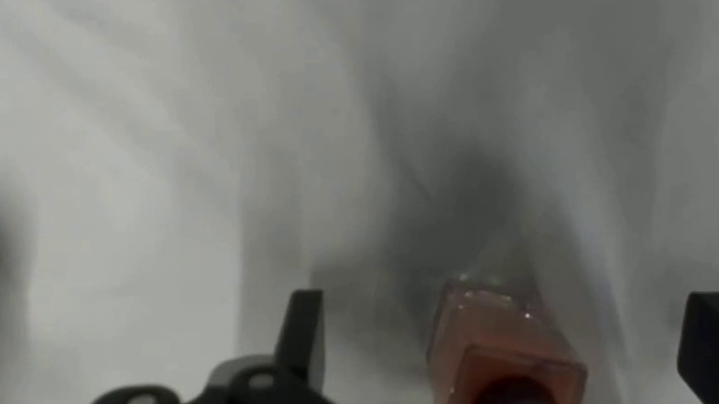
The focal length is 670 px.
How far does the camera sit from the spot at [495, 308] (cm)? Answer: 16.7
the depth at the spot at [79, 391] (cm)? Answer: 18.7
What's the distance from my viewpoint to the spot at [467, 56] (cm)? Answer: 16.7
In this picture, how far from the camera is the spot at [51, 402] (cm)? Answer: 18.8
